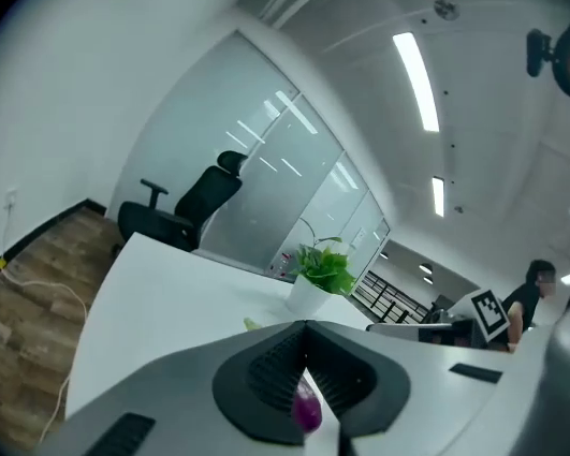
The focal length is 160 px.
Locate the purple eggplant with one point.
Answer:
(308, 408)

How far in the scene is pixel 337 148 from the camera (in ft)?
7.559

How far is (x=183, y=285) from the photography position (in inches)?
9.93

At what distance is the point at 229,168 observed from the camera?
1225 millimetres

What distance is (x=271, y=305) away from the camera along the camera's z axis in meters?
0.360

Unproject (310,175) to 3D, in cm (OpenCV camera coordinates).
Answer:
(36.1, -76.2, 227.2)

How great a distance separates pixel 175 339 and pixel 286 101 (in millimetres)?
2335

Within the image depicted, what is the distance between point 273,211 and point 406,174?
295.5cm

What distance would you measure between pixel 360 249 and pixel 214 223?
3127 millimetres

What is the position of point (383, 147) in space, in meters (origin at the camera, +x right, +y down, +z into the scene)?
(1.860, -1.599, 2.658)

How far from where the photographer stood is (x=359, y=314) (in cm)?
62.8

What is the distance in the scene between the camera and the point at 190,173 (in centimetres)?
160.3

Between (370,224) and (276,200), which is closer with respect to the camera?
(276,200)

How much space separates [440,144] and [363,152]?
1.355 metres

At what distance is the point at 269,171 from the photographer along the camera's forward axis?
6.557 feet

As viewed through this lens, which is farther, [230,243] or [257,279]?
[230,243]

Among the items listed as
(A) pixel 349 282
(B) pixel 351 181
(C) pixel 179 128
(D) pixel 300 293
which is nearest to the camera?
(A) pixel 349 282

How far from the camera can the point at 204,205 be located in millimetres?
1165
